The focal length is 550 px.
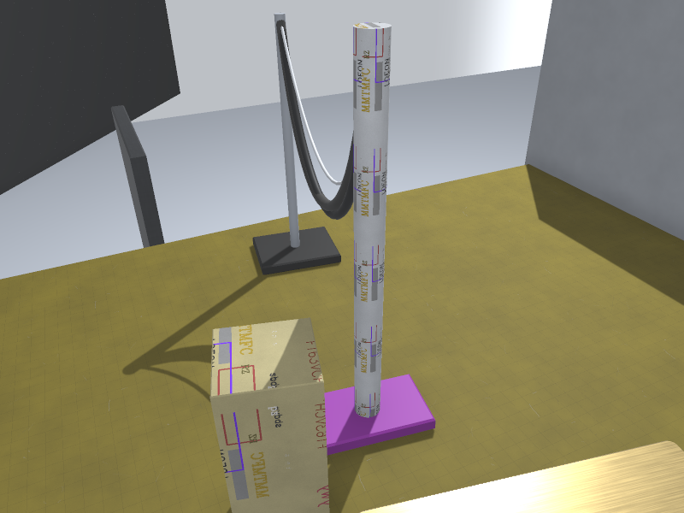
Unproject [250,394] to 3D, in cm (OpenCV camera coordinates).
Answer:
(-5.8, 8.7, 35.1)

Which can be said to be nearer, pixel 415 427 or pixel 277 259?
pixel 415 427

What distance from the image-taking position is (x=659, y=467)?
504 millimetres

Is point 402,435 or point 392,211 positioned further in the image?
point 392,211

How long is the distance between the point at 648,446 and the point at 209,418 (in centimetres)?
43.2

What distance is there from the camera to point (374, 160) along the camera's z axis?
0.414 m

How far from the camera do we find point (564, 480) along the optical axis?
49.4 cm

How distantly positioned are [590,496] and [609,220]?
58.2cm

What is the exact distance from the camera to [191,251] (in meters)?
0.869

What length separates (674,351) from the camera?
2.149 feet

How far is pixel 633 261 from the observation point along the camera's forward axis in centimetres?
82.7

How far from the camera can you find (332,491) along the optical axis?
50.2cm

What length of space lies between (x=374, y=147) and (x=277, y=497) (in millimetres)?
267

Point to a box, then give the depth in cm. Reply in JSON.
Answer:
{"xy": [270, 416], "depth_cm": 36.4}

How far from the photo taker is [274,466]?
389 millimetres

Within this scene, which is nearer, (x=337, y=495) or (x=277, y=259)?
(x=337, y=495)

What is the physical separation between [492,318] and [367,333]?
274 mm

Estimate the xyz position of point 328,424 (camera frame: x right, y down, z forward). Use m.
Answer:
(-0.013, 0.167, 0.549)
